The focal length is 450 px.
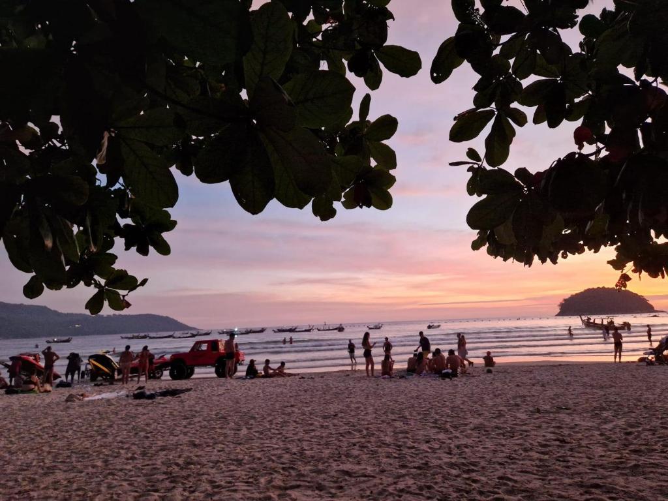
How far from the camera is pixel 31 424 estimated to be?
923 cm

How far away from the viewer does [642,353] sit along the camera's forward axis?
28109 millimetres

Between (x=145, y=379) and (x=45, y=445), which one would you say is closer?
(x=45, y=445)

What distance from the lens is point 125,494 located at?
4.82m

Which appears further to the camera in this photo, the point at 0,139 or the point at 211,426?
the point at 211,426

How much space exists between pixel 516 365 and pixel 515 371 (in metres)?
4.15

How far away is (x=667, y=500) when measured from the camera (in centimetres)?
398

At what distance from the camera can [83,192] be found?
1185 mm

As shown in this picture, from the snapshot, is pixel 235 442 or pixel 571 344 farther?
pixel 571 344

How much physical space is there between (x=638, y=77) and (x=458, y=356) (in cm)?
1588

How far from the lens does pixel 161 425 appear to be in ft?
27.8

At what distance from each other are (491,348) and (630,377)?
26.0m

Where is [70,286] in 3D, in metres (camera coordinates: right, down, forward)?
(-1.27, 0.17, 2.17)

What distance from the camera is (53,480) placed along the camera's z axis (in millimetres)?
5434

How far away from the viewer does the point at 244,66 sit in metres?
0.82

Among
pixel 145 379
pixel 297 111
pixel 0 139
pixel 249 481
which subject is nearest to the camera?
pixel 297 111

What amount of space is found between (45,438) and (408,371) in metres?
11.2

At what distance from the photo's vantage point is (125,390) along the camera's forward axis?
14.2 metres

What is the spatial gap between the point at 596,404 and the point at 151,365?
1654 centimetres

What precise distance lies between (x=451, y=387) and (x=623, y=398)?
13.3 feet

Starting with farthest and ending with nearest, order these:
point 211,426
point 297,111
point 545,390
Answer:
point 545,390
point 211,426
point 297,111

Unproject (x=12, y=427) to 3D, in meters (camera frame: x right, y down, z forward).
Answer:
(-6.43, 3.54, 8.99)

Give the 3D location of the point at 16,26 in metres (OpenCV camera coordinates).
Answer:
(-0.90, -0.63, 1.27)
